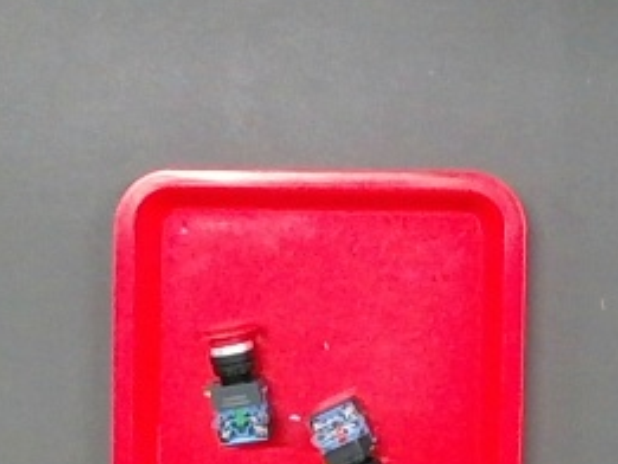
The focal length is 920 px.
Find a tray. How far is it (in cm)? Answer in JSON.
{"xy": [372, 282], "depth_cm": 61.4}
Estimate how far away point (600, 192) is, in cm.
60.1
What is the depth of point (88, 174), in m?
0.630
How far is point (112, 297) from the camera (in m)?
0.631
